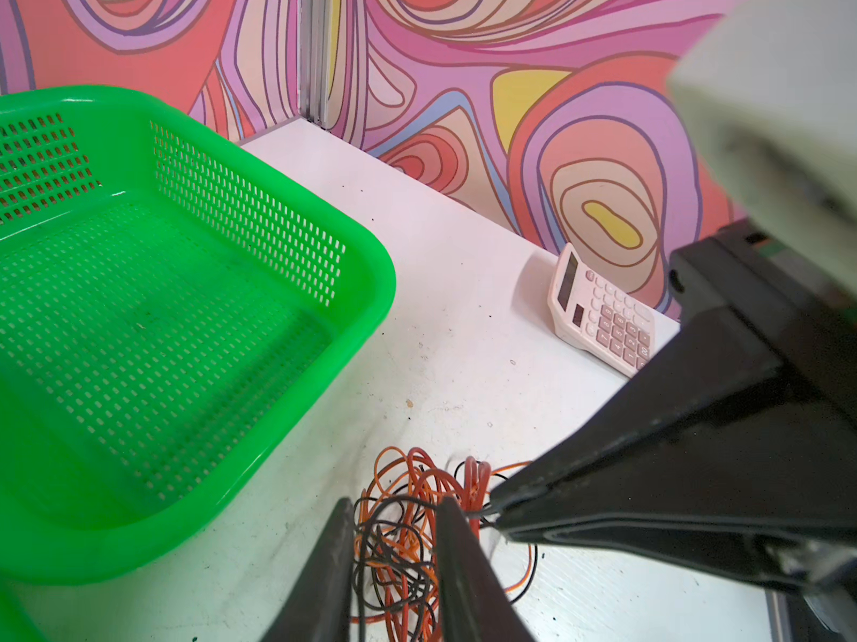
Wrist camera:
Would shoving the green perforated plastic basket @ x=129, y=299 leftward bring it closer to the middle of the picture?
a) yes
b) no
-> b)
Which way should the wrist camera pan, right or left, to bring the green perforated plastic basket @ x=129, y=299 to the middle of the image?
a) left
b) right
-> a)
